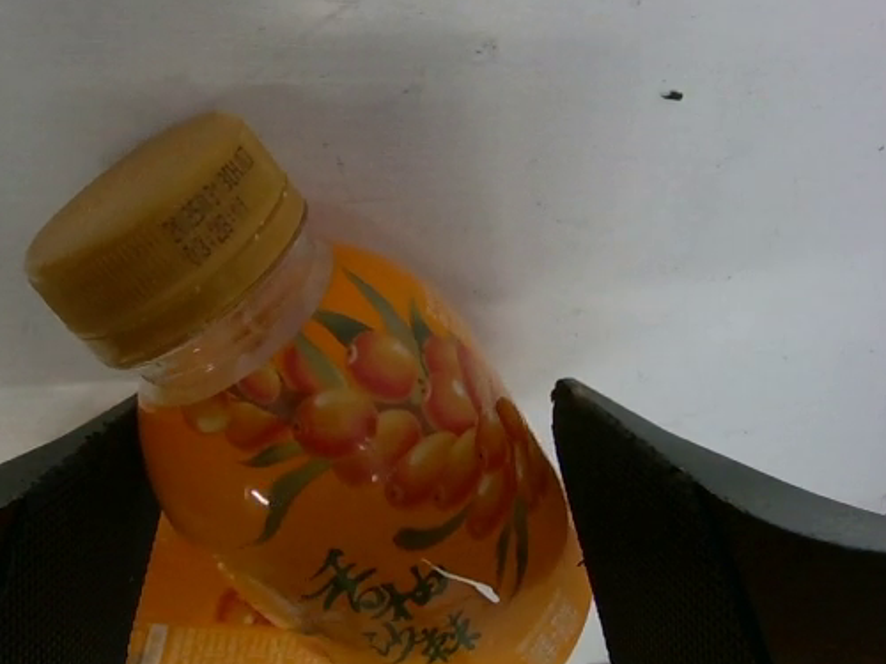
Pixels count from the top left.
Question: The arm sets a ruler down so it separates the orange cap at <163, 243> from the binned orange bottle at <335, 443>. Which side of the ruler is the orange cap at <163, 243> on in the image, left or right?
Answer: left

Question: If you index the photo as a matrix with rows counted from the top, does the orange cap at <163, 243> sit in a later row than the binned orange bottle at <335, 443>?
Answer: no

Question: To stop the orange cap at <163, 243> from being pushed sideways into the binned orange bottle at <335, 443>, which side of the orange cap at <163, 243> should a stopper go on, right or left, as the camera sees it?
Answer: right

